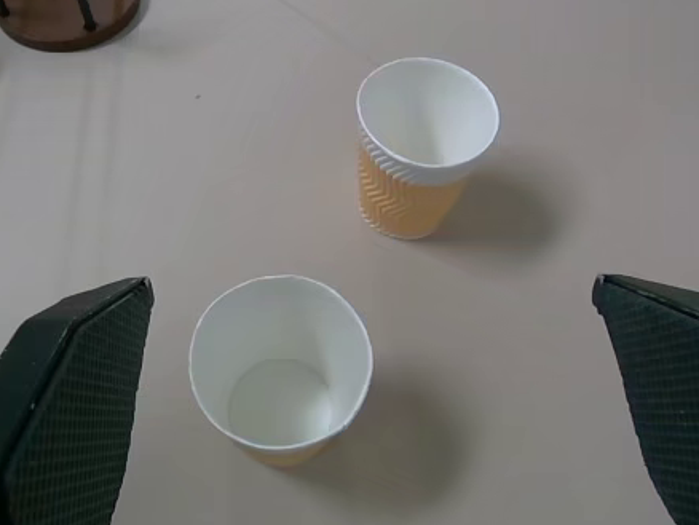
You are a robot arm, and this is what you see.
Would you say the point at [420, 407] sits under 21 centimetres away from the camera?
No.
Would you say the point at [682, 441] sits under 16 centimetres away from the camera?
Yes.
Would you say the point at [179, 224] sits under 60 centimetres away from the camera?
Yes.
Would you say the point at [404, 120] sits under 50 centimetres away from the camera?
Yes.
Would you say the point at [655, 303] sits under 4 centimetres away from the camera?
No.
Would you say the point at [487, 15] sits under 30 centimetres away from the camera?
No.
